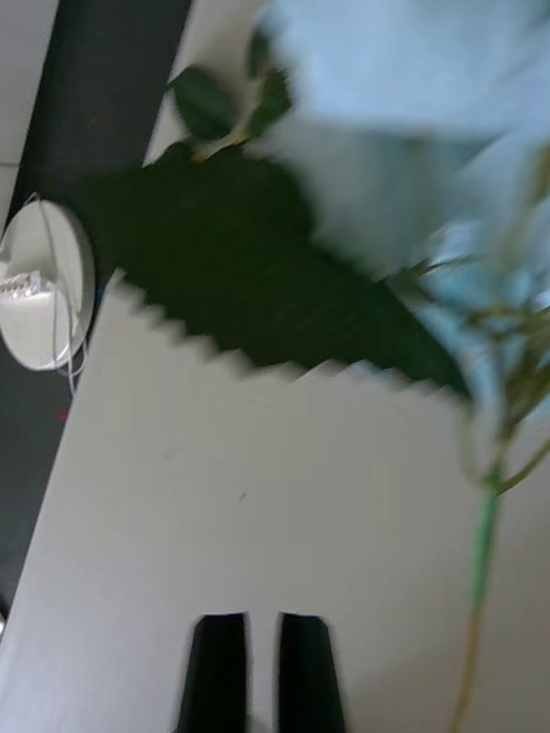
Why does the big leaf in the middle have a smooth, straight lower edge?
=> It doesn't; that edge is jagged.
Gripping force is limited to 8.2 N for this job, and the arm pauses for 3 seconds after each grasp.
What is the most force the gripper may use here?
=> The gripping force is limited to 8.2 N.
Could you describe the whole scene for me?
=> A plant with pale blue, blurry petals and dark green leaves lies over a light grey surface, with its stem running down the right side. Two dark gripper fingers poke in from the bottom. At the left, past the surface's edge, there is a round white object with a thin white cord against a dark background.
Report the depth value at the stem at (475, 635).
=> 186 millimeters.
Less than 300 millimeters from the camera: is that where point (338, 457) is? True or false?
=> True.
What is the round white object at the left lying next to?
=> It is next to the edge of the pale grey tabletop, over a dark area.
Looking at this photo, would you say point (54, 293) is nearer to the camera than point (196, 465)? True or false?
=> False.
